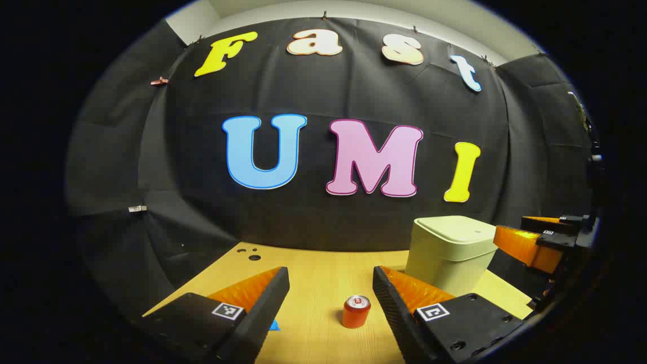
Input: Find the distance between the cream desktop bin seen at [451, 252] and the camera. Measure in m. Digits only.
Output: 0.257
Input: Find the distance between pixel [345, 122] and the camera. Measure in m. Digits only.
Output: 0.642
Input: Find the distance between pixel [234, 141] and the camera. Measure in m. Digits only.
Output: 0.648
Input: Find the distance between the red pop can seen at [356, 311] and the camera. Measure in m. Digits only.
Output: 0.294
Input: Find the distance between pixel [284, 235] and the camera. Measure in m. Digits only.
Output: 0.732
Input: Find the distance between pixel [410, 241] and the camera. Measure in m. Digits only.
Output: 0.716
